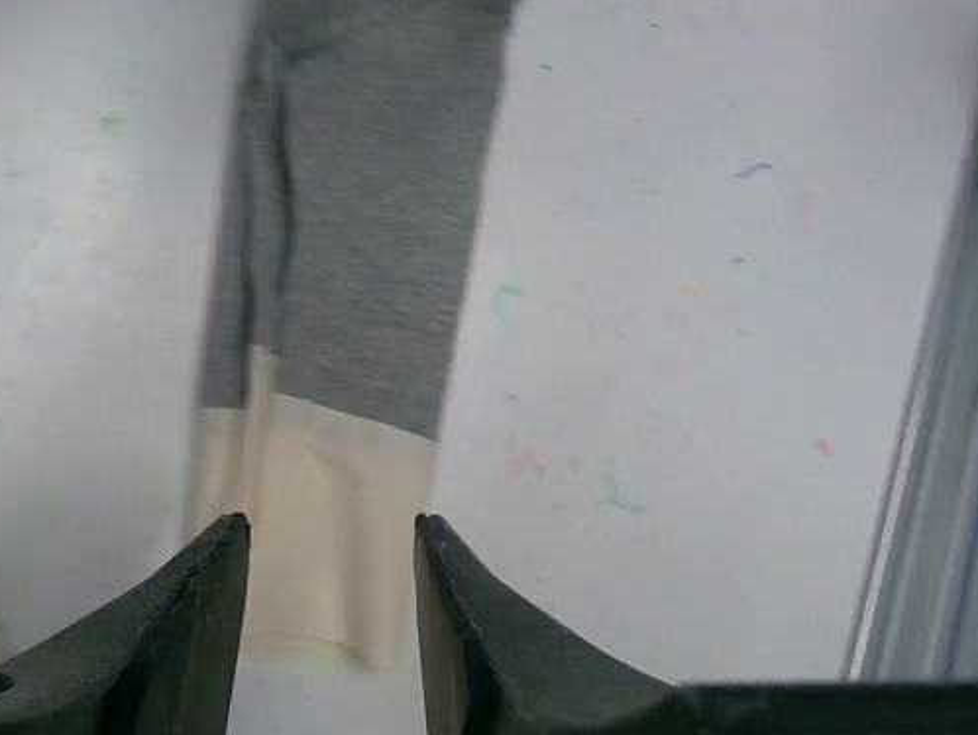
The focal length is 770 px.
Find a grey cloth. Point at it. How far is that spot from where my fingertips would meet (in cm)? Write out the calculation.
Where the fingertips would meet: at (333, 524), depth ~ 14.8 cm
Grey cloth: at (374, 56), depth ~ 26.8 cm
Forward = object depth - fingertip depth = 26.8 - 14.8 = 12.0 cm
Right of the fingertips ~ 0.7 cm
Down from the fingertips ~ -14.4 cm
Distance = sqrt(forward**2 + right**2 + down**2) = sqrt(12.0**2 + 0.7**2 + (-14.4)**2) = 18.8 cm
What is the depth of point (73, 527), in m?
0.218
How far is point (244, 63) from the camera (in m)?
0.249
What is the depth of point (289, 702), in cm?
23.9
